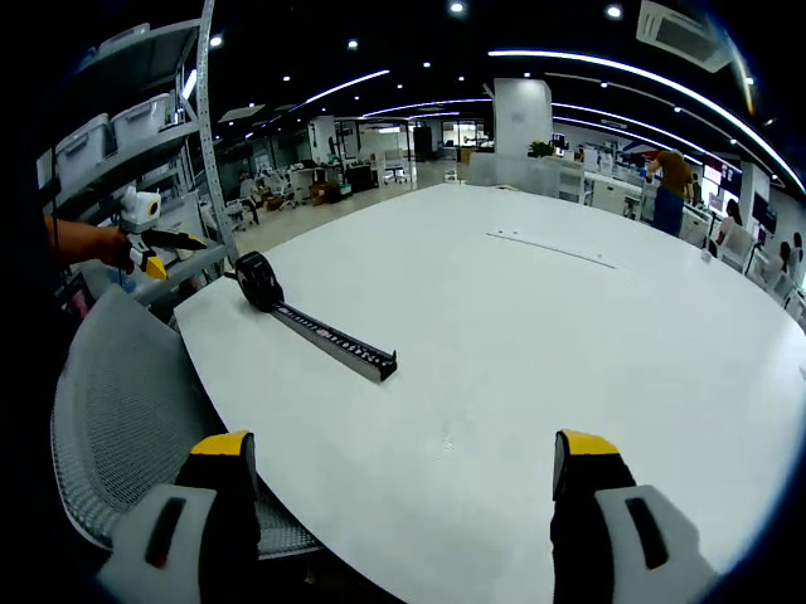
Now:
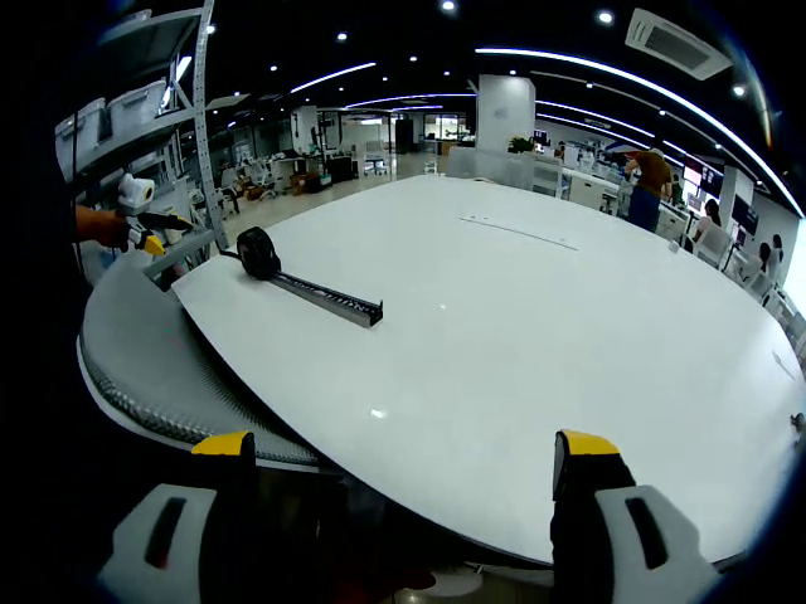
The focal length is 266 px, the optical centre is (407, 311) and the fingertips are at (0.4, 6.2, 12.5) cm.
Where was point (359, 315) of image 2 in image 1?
[368, 366]
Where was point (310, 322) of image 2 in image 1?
[313, 368]
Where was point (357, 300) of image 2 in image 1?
[366, 346]
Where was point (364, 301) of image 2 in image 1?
[374, 349]
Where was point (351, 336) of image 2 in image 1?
[359, 391]
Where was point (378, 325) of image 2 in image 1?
[390, 379]
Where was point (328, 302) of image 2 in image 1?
[332, 346]
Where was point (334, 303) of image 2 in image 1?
[339, 348]
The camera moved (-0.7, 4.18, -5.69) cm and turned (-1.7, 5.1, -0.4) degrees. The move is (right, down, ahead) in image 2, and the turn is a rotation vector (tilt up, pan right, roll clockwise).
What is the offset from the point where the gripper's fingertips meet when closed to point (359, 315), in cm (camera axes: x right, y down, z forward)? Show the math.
Same point in image 1: (368, 366)
Lens distortion: small
Corrected for the turn = (368, 366) rotated by (1.7, -5.1, 0.4) degrees = (343, 358)
Parallax in y = 358 - 315 = 43 px
Pixels from centre = 358 - 311 = 47 px
Depth = (focal length * move down - pixels from centre * move ahead) / parallax = (266 * 4.18 - 47 * (-5.69)) / 43 = (1111.88 - (-267.43)) / 43 = 1379.31 / 43 = 32.1 cm
Right of the camera = (x - centre x) * depth / focal length = (359 - 407) * 32.1 / 266 = -5.8 cm
Down from the camera = (y - centre y) * depth / focal length = (315 - 311) * 32.1 / 266 = 0.5 cm
Offset = (right, down, depth) - fingertips = (-5.8, 0.5, 32.1) - (0.4, 6.2, 12.5) = (-6.2, -5.7, 19.6) cm
Between the fingers? no
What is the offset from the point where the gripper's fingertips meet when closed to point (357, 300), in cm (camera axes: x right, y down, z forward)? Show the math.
Same point in image 1: (366, 346)
Lens distortion: small
Corrected for the turn = (366, 346) rotated by (1.7, -5.1, 0.4) degrees = (341, 338)
Parallax in y = 338 - 300 = 38 px
Pixels from centre = 338 - 311 = 27 px
Depth = (focal length * move down - pixels from centre * move ahead) / parallax = (266 * 4.18 - 27 * (-5.69)) / 38 = (1111.88 - (-153.63)) / 38 = 1265.51 / 38 = 33.3 cm
Right of the camera = (x - centre x) * depth / focal length = (357 - 407) * 33.3 / 266 = -6.3 cm
Down from the camera = (y - centre y) * depth / focal length = (300 - 311) * 33.3 / 266 = -1.4 cm
Offset = (right, down, depth) - fingertips = (-6.3, -1.4, 33.3) - (0.4, 6.2, 12.5) = (-6.7, -7.6, 20.8) cm
Between the fingers? no
